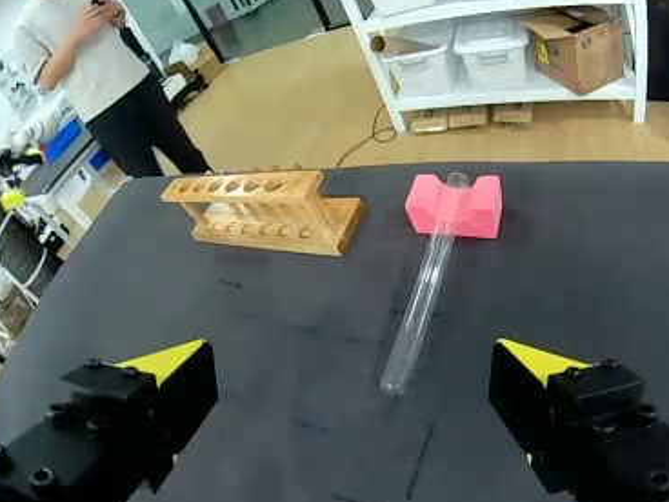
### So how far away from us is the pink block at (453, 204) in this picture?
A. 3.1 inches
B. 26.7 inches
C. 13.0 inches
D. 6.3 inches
C

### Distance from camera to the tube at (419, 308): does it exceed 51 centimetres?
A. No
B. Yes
A

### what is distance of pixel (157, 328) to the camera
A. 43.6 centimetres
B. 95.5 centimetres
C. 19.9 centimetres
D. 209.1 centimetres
A

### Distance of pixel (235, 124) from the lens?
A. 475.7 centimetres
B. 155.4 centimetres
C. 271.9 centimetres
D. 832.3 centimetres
C

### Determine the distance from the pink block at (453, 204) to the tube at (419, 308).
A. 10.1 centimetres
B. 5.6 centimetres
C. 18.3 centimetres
A

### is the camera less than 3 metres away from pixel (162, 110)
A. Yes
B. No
A

